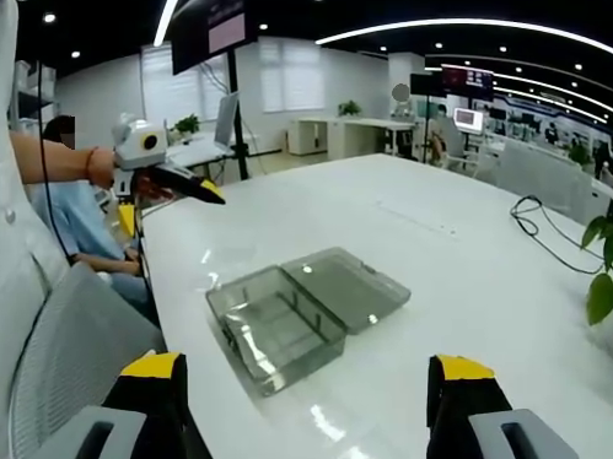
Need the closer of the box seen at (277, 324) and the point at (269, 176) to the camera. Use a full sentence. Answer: Of the point at (269, 176) and the box seen at (277, 324), the one nearer the lens is the box seen at (277, 324).
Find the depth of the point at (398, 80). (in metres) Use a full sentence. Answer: Looking through the camera, the point at (398, 80) is about 5.264 metres away.
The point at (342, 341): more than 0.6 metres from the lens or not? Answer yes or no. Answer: No.
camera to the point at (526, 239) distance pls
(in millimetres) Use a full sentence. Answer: The estimated depth of the point at (526, 239) from the camera is 486 millimetres.
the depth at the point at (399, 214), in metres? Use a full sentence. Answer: Relative to the camera, the point at (399, 214) sits at a depth of 0.633 metres.
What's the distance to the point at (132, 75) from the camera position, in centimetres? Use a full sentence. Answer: Relative to the camera, the point at (132, 75) sits at a depth of 350.0 centimetres.
